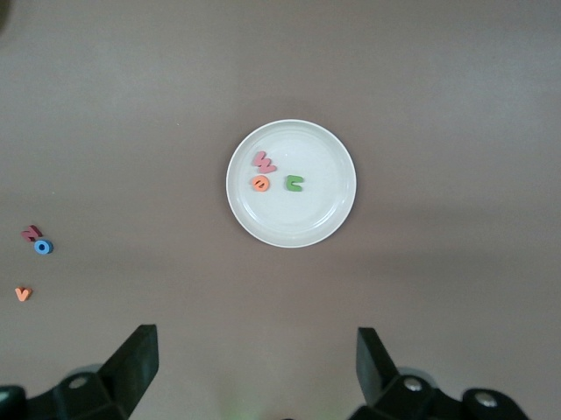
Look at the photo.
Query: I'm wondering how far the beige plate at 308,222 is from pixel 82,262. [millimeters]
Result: approximately 394 millimetres
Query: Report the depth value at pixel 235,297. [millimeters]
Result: approximately 590 millimetres
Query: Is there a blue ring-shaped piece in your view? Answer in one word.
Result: Yes
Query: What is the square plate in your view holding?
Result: The plate is round, holding small letter-like pieces.
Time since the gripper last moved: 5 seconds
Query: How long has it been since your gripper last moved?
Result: 5 seconds
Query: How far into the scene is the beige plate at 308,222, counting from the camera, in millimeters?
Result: approximately 550 millimetres
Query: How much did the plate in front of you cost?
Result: I can't tell its price from the photo.
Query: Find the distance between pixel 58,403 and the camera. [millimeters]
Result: approximately 97 millimetres
